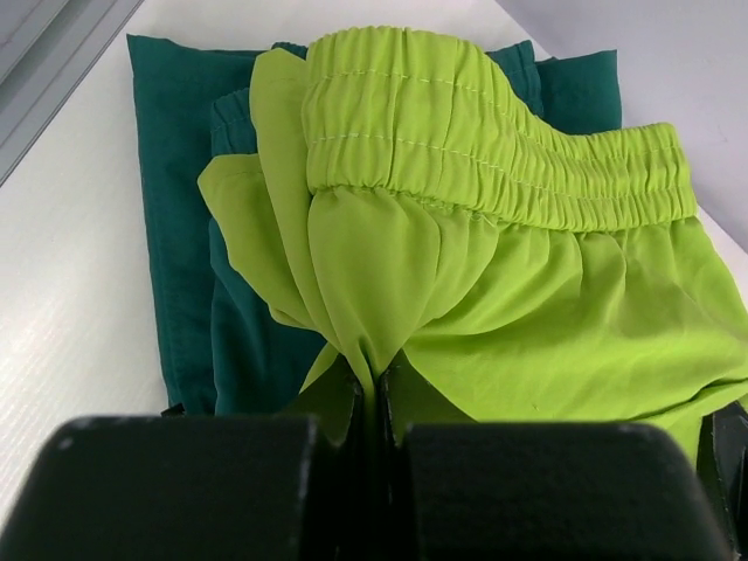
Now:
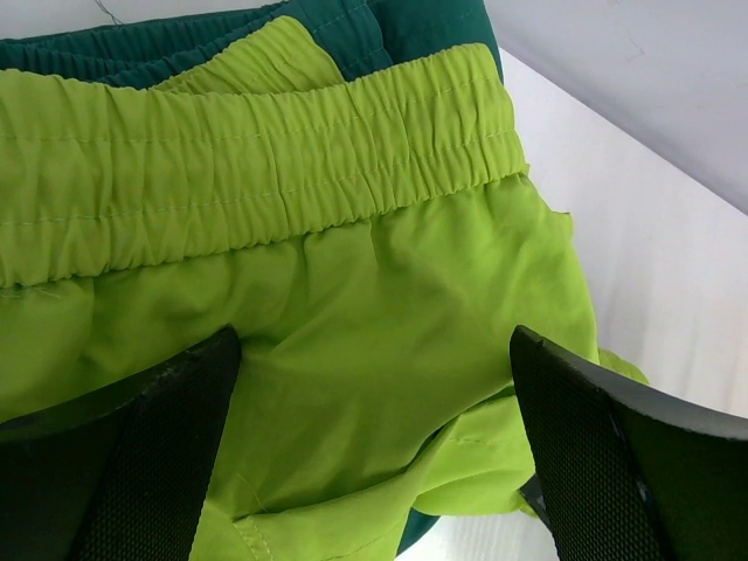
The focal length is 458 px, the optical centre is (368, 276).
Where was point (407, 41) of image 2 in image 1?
[557, 95]
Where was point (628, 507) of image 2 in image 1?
on the gripper
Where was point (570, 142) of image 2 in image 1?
hidden
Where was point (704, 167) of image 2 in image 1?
out of view
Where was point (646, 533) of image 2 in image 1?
on the gripper
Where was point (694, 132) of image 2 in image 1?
out of view
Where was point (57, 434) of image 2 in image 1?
on the gripper
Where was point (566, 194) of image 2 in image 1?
hidden
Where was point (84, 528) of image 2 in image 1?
on the gripper
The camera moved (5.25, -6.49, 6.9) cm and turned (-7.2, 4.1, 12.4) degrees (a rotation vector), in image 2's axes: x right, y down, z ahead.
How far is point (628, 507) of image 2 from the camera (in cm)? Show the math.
Same point in image 1: it moves with the camera, so can't triangulate
Estimated depth ≈ 7.9 cm
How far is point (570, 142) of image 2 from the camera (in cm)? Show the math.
Same point in image 1: hidden, so can't triangulate
Estimated depth ≈ 32.0 cm
